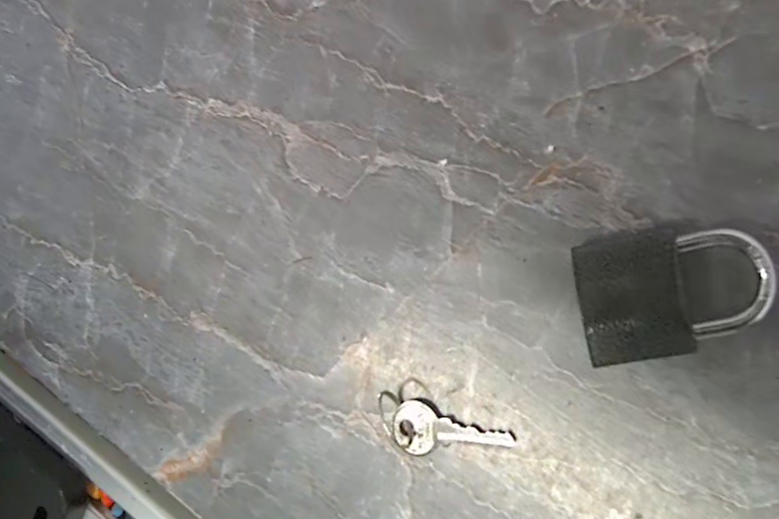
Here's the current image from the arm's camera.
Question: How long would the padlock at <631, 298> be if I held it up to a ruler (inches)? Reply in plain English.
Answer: Roughly 2.0 in at its longest.

